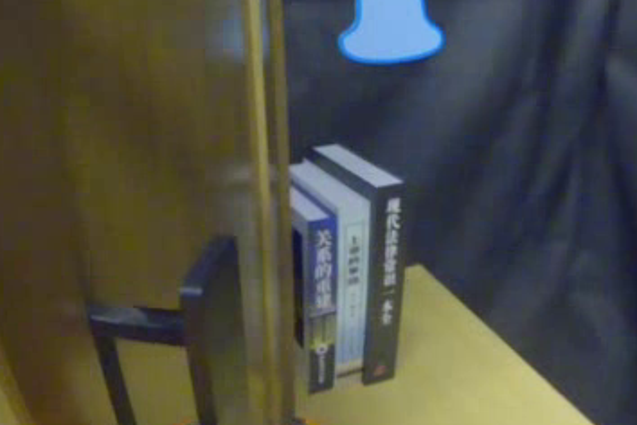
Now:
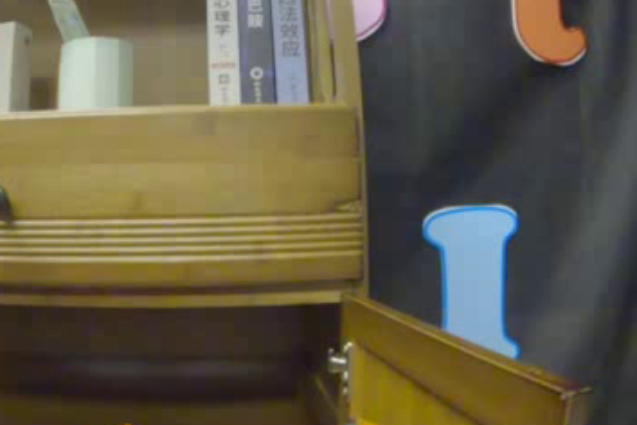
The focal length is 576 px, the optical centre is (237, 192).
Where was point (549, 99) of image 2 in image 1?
out of view
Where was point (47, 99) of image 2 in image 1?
out of view
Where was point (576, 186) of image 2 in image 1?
out of view
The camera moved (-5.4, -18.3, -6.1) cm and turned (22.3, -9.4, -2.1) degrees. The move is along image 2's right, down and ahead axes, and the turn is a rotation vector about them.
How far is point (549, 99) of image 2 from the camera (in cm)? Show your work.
In image 1: out of view, so can't triangulate
Estimated depth ≈ 83.7 cm
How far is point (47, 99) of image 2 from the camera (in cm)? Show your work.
In image 1: out of view, so can't triangulate
Estimated depth ≈ 74.7 cm
